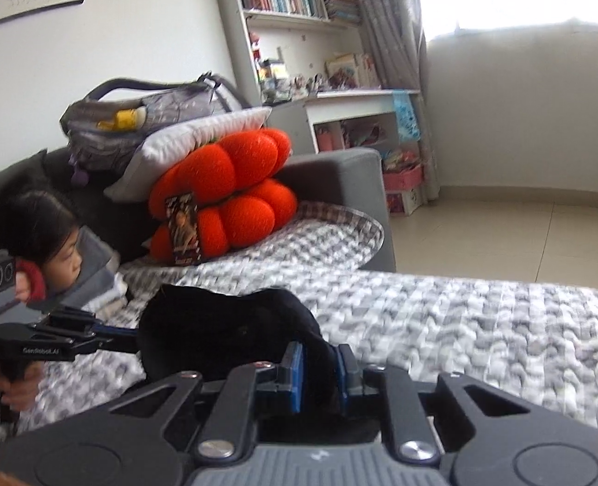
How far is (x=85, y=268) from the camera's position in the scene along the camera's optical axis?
55.6 cm

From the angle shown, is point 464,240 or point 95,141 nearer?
point 95,141

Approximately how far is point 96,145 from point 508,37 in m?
2.08

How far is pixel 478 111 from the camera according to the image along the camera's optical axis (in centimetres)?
177.0

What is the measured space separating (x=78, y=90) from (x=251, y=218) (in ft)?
3.08

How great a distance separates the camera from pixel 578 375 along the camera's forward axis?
0.597ft

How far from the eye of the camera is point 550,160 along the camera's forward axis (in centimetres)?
155.8

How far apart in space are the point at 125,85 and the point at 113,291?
0.58m

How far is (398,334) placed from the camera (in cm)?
30.4

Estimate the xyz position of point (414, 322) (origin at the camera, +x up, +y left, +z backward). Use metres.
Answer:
(-0.076, -0.112, -0.315)

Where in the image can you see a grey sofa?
[338,168]

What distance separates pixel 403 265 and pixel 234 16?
139.4 centimetres

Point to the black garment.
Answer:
(222, 331)

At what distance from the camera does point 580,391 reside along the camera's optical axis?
16.8 cm

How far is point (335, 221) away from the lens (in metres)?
0.80

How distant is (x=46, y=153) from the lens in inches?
33.96

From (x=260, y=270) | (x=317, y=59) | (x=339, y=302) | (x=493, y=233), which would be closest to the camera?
(x=339, y=302)

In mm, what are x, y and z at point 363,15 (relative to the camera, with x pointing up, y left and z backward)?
(1472, -389, -1842)

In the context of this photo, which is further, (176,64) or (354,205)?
(176,64)

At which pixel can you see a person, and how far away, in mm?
(37,229), 427 mm
